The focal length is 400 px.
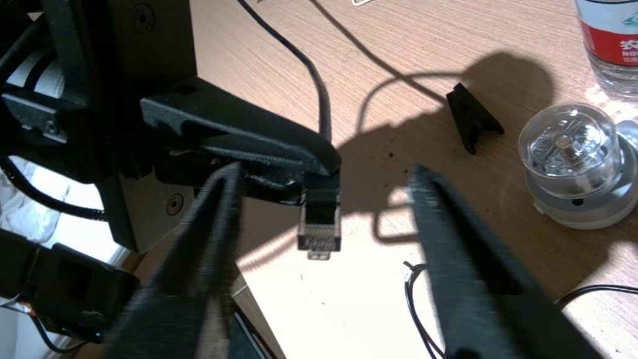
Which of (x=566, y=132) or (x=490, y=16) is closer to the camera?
(x=566, y=132)

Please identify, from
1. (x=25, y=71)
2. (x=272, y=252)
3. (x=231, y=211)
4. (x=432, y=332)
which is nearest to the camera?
(x=231, y=211)

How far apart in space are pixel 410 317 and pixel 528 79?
0.216 meters

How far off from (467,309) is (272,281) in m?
0.379

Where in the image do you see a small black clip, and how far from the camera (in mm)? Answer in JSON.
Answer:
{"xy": [472, 118], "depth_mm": 335}

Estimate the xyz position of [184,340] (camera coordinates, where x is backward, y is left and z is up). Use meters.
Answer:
(-0.065, 0.022, -0.027)

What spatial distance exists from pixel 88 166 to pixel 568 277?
0.949ft

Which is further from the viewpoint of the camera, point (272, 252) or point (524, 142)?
point (272, 252)

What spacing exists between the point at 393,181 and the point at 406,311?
11.9 cm

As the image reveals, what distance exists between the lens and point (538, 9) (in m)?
0.357

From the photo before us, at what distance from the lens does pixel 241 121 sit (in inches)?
5.47

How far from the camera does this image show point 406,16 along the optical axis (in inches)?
17.79

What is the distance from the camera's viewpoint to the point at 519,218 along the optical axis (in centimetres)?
30.5

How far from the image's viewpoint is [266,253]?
459mm

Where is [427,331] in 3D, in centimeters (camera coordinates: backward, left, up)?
(-31.8, -8.4, -11.9)

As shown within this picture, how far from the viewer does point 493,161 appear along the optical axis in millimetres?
331

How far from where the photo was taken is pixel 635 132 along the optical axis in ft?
0.806

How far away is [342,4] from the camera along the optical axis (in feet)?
1.755
